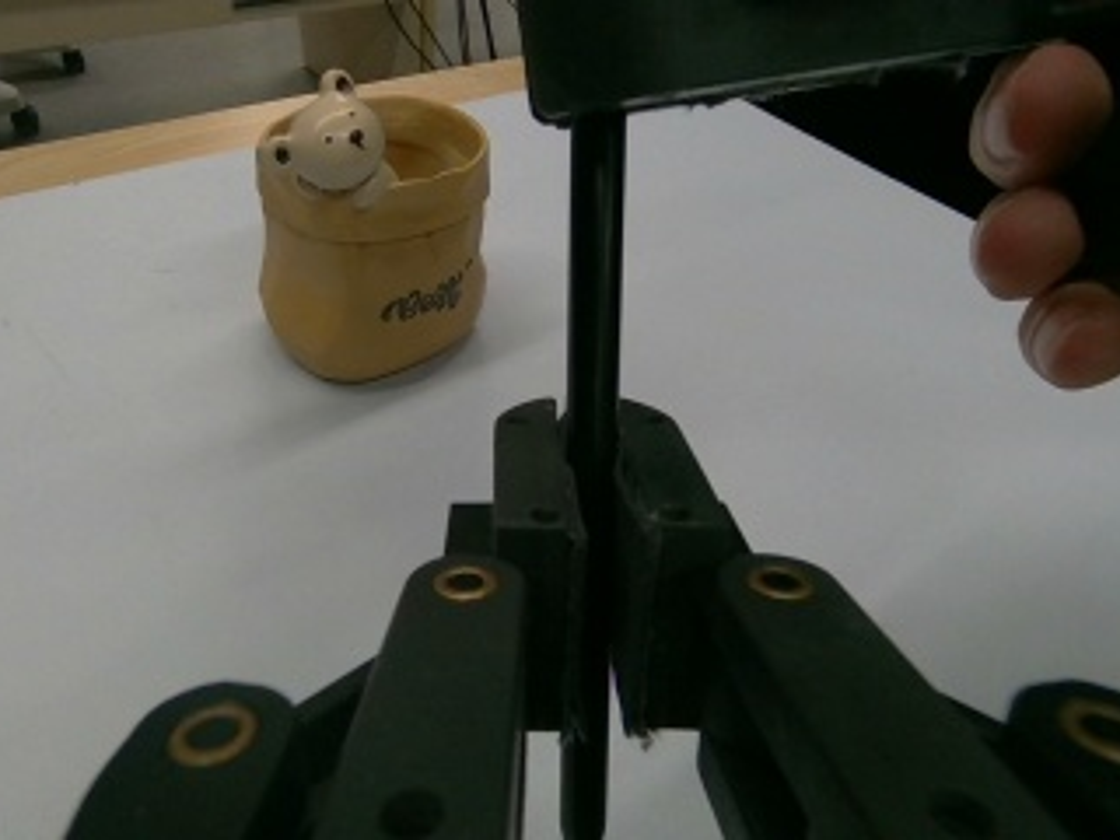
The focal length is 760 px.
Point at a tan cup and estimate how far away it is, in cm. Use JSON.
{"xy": [372, 271], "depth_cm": 24.8}
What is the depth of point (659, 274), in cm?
34.9
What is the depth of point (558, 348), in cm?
30.6
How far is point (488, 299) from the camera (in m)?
0.33
